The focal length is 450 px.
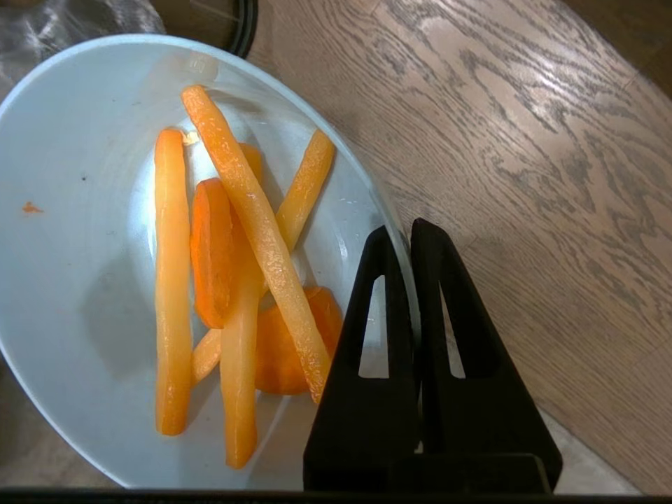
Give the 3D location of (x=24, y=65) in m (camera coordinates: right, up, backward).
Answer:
(-0.246, 0.148, -0.375)

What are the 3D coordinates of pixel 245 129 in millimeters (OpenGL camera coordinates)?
(-28, 38, -143)

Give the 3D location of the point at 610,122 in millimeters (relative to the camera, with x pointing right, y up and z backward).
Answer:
(354, 167, -553)

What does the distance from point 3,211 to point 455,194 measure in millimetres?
571

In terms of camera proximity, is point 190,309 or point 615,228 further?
point 615,228

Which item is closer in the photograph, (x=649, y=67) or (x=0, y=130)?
(x=0, y=130)

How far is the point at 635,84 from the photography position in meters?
0.533

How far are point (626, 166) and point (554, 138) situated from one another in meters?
0.101

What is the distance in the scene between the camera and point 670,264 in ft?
1.920

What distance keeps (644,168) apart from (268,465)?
24.55 inches

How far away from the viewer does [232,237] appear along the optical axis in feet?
0.403

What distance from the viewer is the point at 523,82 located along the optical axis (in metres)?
0.565

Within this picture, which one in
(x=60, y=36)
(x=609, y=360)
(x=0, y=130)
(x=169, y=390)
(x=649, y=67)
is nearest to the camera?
(x=0, y=130)

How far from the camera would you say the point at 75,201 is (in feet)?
0.459

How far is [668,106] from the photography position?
53.1 cm

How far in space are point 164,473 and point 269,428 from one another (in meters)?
0.032

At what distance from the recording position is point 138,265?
0.523 ft

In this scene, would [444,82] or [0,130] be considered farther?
[444,82]

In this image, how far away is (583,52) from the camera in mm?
538

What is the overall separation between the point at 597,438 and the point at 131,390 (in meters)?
0.768

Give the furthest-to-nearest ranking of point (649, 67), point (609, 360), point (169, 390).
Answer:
point (609, 360), point (649, 67), point (169, 390)

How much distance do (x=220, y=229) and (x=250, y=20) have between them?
594 mm

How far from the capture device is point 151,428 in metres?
0.142
